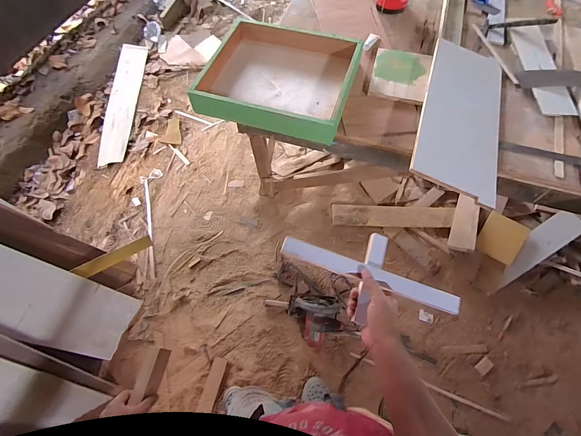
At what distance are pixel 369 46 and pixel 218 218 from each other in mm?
1202

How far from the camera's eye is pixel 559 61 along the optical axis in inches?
48.24

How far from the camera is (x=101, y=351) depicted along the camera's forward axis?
1.401 meters

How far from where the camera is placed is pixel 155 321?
1.543 metres

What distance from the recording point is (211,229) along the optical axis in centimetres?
176.7

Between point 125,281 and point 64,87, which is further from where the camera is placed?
point 64,87

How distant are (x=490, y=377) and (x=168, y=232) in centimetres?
183.2

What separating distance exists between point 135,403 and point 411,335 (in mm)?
1265

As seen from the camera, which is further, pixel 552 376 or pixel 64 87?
pixel 64 87

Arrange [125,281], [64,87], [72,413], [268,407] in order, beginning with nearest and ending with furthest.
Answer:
[268,407]
[72,413]
[125,281]
[64,87]

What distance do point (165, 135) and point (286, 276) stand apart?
52.97 inches

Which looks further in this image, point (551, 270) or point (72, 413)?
point (551, 270)

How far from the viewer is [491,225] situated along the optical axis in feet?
5.254

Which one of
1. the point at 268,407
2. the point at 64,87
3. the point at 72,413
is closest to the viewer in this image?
the point at 268,407

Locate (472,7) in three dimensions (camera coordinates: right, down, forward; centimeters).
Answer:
(87.1, -100.5, 140.2)

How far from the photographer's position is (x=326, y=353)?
1434mm

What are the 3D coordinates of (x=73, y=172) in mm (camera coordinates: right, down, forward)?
(-1482, -306, 1999)

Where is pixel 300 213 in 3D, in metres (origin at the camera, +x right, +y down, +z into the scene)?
(0.060, -0.029, 1.745)

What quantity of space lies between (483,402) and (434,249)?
740mm

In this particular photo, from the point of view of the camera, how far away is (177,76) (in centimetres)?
236.8

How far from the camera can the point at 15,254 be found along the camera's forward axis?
107.6cm

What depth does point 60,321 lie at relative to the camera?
1.261m

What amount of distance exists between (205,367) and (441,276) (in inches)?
52.26
